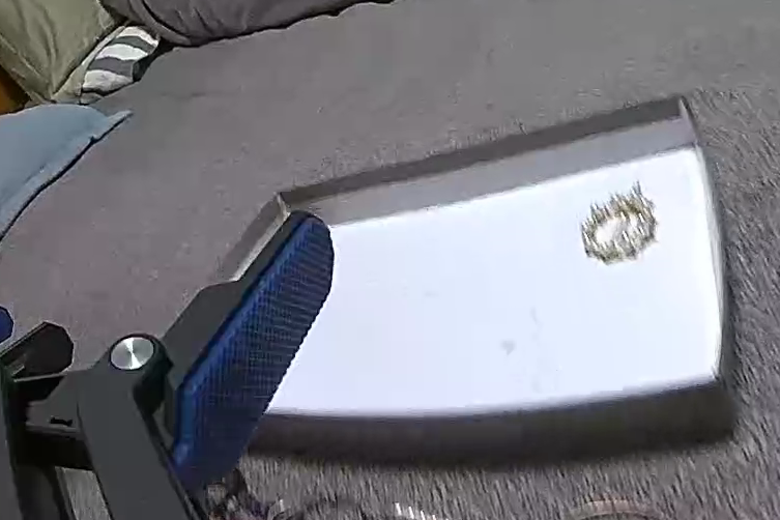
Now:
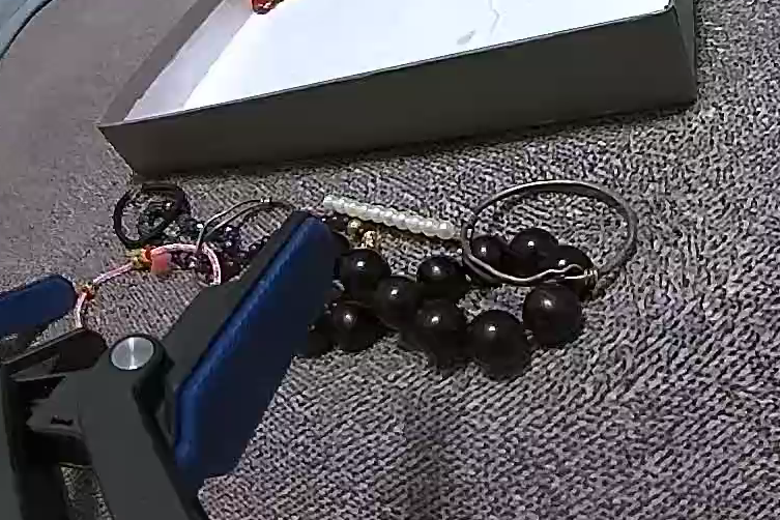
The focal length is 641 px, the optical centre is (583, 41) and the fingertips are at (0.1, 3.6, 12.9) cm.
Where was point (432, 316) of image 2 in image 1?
out of view
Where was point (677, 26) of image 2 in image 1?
[719, 378]
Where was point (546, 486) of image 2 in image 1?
out of view
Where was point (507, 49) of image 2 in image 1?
[566, 407]
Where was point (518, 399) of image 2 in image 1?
out of view
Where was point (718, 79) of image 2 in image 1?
[755, 407]
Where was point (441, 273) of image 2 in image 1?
out of view
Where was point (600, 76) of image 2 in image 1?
[647, 417]
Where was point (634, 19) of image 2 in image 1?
[681, 388]
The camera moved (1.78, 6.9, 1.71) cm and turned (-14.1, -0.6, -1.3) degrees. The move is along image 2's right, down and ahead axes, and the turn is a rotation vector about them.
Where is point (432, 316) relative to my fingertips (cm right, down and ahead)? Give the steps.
Same point in image 1: out of view, so can't triangulate
Depth: about 14.4 cm
Right of the camera: about -3.7 cm
Down from the camera: about 6.8 cm
Offset = (right, down, depth) - fingertips = (-3.7, 6.8, 14.4) - (0.1, 3.6, 12.9) = (-3.8, 3.2, 1.5) cm
Between the fingers? no
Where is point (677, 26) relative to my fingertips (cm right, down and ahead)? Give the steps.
Same point in image 1: (719, 378)
Lens distortion: too large to triangulate
Depth: about 18.5 cm
Right of the camera = (x - centre x) * depth / focal length = (677 - 583) * 18.5 / 641 = 2.7 cm
Down from the camera = (y - centre y) * depth / focal length = (26 - 41) * 18.5 / 641 = -0.4 cm
Offset = (right, down, depth) - fingertips = (2.7, -0.4, 18.5) - (0.1, 3.6, 12.9) = (2.6, -4.0, 5.6) cm
Between the fingers? no
